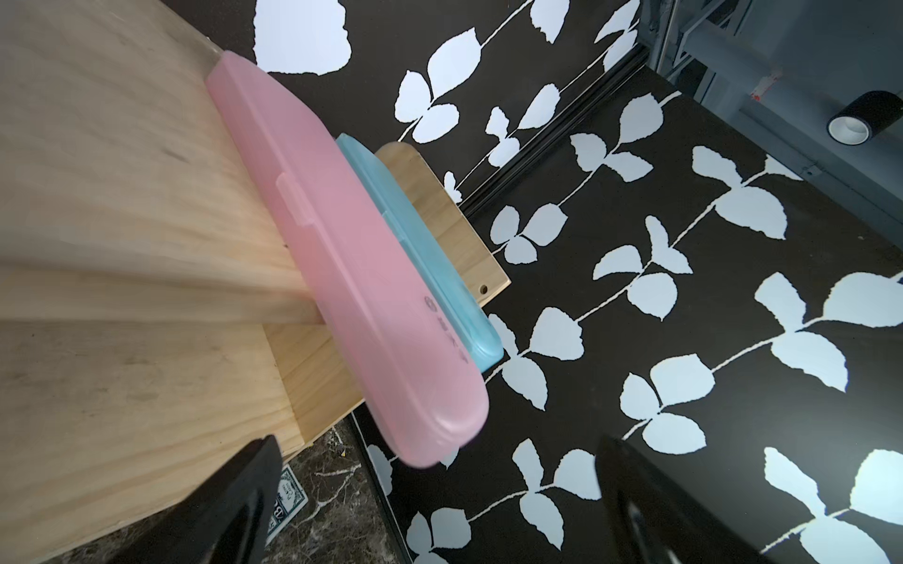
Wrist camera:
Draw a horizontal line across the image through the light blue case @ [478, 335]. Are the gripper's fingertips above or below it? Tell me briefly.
The gripper's fingertips appear below the light blue case @ [478, 335] in the image.

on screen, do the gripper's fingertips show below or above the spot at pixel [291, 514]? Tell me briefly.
The gripper's fingertips appear above the spot at pixel [291, 514] in the frame.

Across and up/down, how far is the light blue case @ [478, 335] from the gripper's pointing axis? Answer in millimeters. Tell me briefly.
Shift 23 mm to the right and 42 mm down.

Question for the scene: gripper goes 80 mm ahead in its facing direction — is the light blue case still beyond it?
Yep

